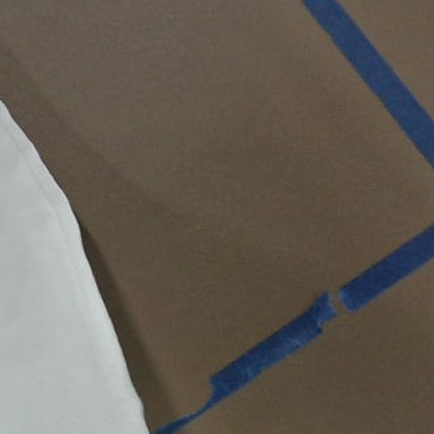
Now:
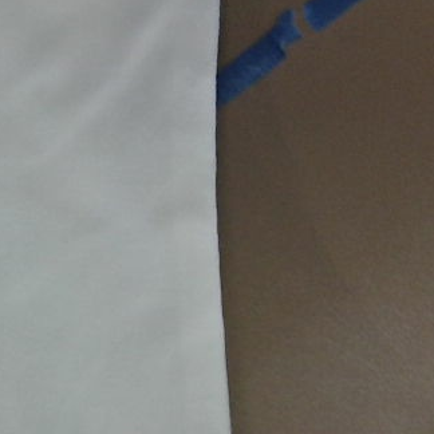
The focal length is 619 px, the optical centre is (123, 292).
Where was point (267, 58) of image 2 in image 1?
[306, 331]
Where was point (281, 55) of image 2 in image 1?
[318, 330]
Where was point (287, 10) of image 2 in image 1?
[324, 293]
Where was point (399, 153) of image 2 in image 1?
[432, 421]
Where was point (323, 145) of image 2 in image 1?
[356, 408]
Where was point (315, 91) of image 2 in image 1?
[349, 362]
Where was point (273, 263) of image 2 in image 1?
out of view
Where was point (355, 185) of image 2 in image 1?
out of view
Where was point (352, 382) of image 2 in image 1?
out of view
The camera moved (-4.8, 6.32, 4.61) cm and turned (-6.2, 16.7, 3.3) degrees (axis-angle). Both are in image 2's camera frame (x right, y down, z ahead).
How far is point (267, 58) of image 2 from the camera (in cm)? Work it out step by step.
Same point in image 1: (306, 331)
Lens distortion: small
With the camera's turn undone = (306, 331) rotated by (6.2, -16.7, -3.3) degrees = (120, 258)
Parallax in y = 258 − 58 = 200 px
Pixels from centre = 258 − 292 = -34 px
Depth = (focal length × move down − pixels from centre × move ahead) ÷ parallax = (619 × 6.32 − (-34) × 4.61) ÷ 200 = (3912.08 − (-156.74)) ÷ 200 = 4068.82 ÷ 200 = 20.3 cm
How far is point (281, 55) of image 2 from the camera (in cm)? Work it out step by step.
Same point in image 1: (318, 330)
Lens distortion: small
With the camera's turn undone = (318, 330) rotated by (6.2, -16.7, -3.3) degrees = (131, 257)
Parallax in y = 257 − 55 = 202 px
Pixels from centre = 257 − 292 = -35 px
Depth = (focal length × move down − pixels from centre × move ahead) ÷ parallax = (619 × 6.32 − (-35) × 4.61) ÷ 202 = (3912.08 − (-161.35)) ÷ 202 = 4073.43 ÷ 202 = 20.2 cm
